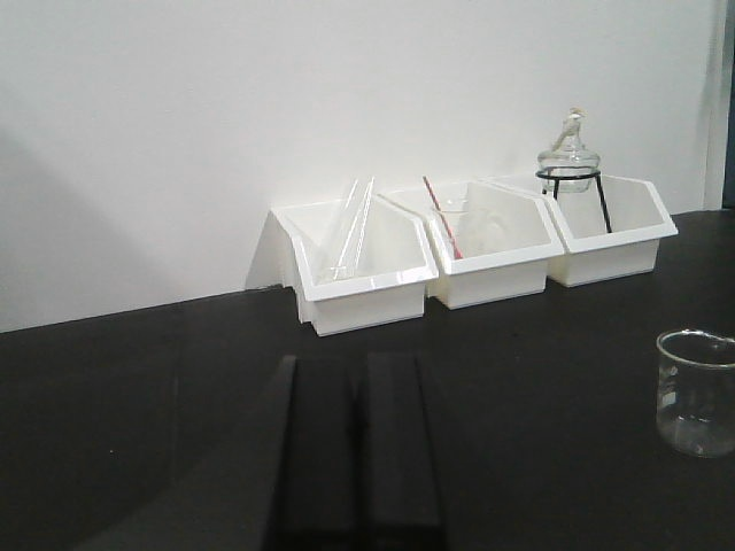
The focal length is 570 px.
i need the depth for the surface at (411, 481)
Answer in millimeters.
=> about 78 millimeters
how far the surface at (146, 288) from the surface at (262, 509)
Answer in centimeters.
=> about 76 centimeters
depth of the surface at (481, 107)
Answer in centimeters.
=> about 85 centimeters
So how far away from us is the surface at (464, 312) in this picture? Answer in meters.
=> about 0.66 meters
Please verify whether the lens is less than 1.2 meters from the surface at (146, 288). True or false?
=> true
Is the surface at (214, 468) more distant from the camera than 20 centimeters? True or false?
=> false
